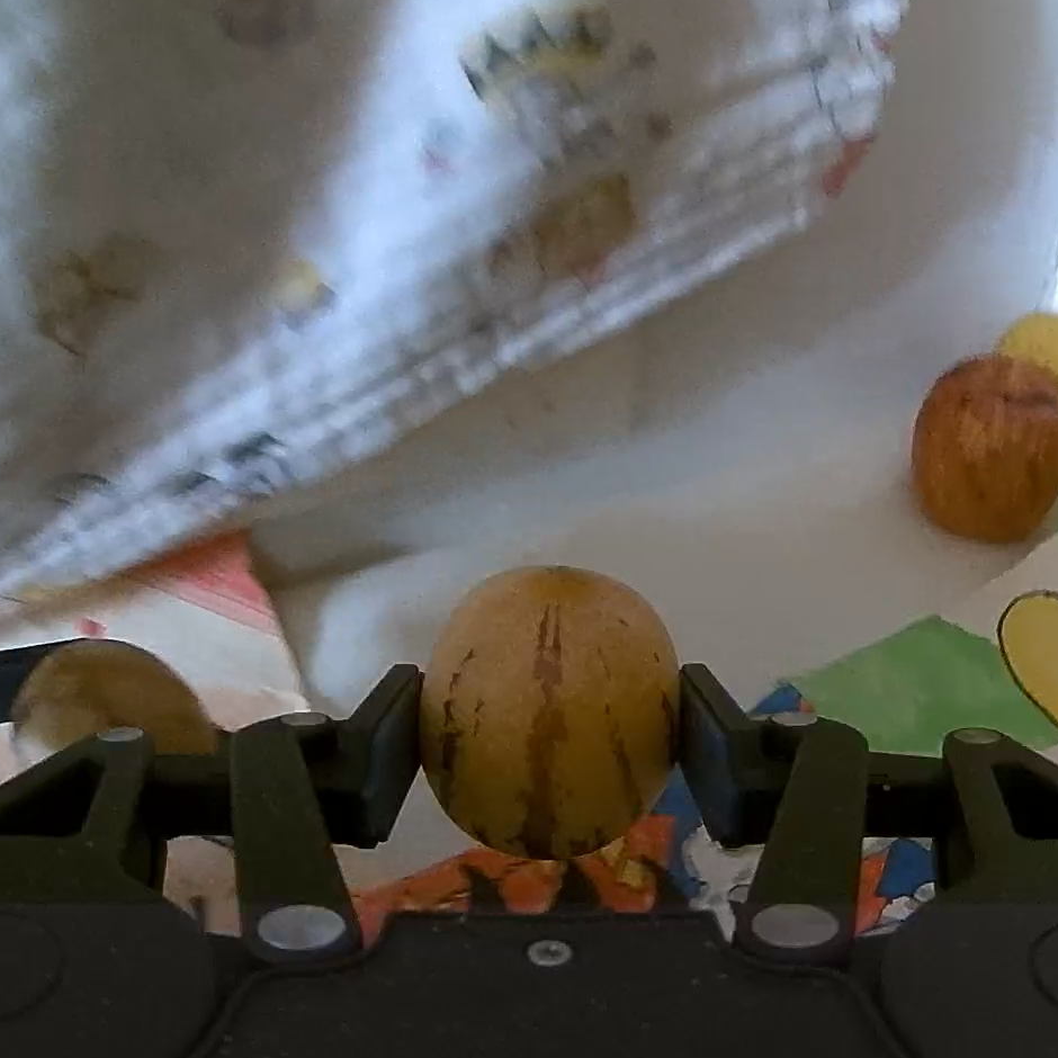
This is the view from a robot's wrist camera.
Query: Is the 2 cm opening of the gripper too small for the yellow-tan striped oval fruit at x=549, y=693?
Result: yes
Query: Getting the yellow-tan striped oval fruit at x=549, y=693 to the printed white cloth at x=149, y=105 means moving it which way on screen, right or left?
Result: left
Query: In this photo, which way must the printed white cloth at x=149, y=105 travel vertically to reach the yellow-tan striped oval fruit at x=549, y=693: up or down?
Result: down
